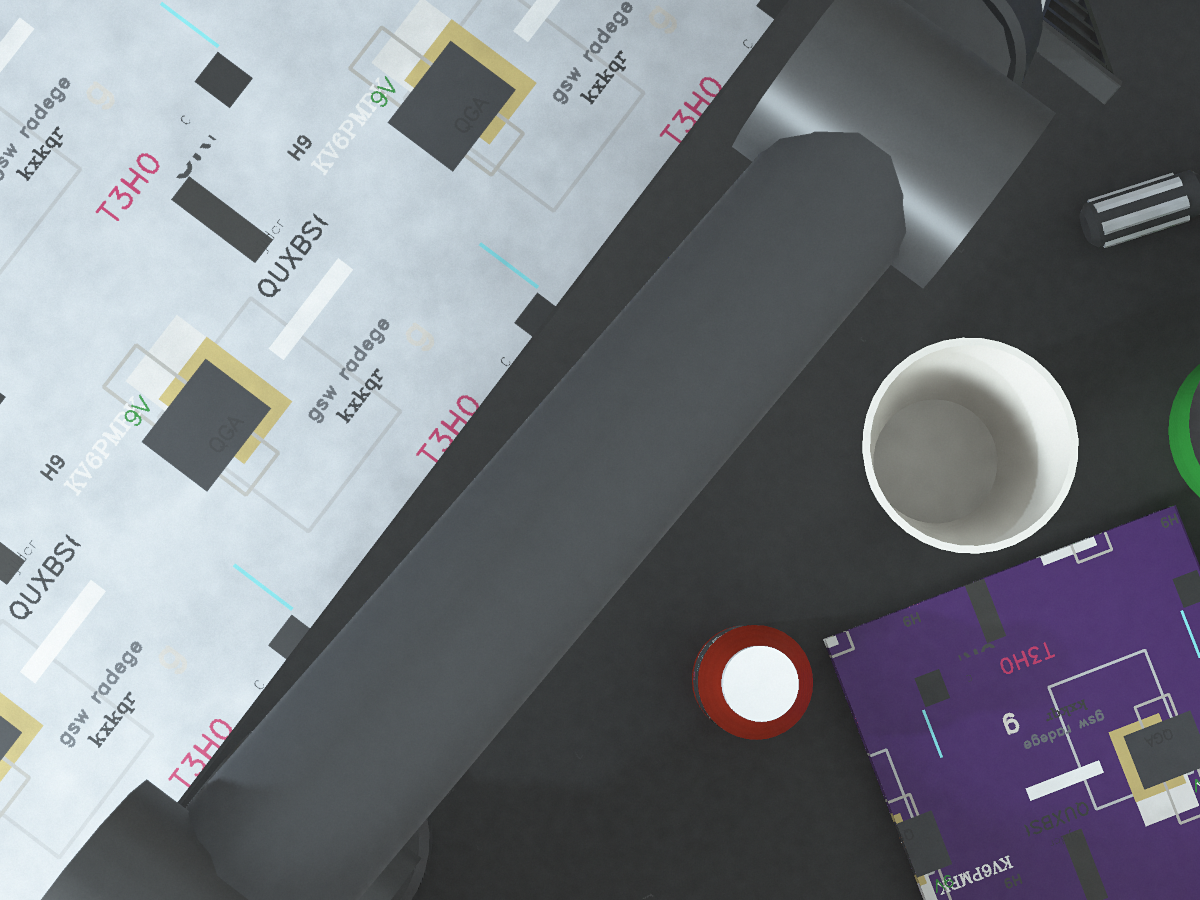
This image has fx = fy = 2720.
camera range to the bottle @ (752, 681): 107.9 centimeters
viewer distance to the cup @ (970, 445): 117.9 centimeters
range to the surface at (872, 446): 113.7 centimeters
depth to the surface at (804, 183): 83.8 centimeters
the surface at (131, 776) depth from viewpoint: 181.3 centimeters
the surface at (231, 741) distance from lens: 117.1 centimeters
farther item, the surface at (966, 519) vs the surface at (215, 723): the surface at (215, 723)
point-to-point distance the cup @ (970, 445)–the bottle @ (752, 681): 17.0 centimeters
